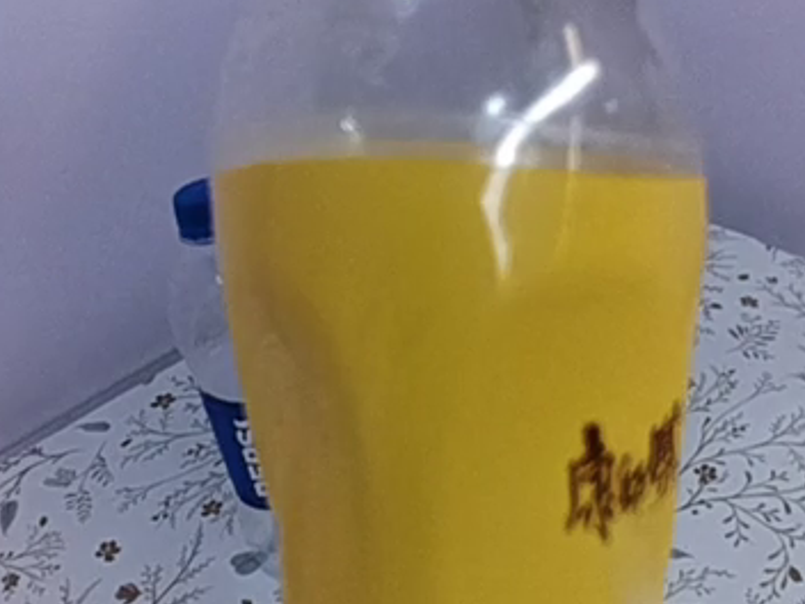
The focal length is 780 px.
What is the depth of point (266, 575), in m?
0.428
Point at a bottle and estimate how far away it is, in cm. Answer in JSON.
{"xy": [463, 186], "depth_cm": 4.6}
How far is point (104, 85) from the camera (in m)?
0.506
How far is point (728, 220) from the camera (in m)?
0.800
